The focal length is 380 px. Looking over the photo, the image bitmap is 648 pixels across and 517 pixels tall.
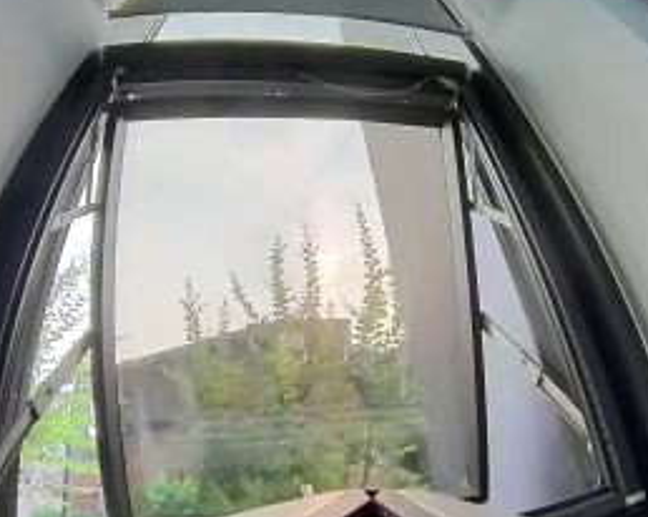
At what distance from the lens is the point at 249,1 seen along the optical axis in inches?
27.74

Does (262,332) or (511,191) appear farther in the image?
(262,332)

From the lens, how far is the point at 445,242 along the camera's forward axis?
0.728 meters

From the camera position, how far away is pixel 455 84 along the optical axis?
27.69 inches

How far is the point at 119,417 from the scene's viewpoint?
1.940ft

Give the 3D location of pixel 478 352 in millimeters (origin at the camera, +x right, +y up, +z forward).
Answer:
(283, -172, 646)

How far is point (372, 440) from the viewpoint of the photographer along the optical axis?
627 millimetres

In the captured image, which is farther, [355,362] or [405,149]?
[405,149]

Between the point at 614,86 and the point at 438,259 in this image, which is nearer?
the point at 614,86

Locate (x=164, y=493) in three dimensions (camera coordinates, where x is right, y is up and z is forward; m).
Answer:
(-0.288, -0.396, 0.572)

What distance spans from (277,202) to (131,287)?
0.981 feet

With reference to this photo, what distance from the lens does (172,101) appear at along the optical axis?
692 millimetres

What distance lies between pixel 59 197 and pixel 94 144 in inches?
7.67

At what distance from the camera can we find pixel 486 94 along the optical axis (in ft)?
2.199

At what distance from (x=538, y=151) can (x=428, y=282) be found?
30.9 centimetres

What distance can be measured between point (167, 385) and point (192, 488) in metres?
0.184

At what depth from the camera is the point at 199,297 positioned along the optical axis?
2.145ft
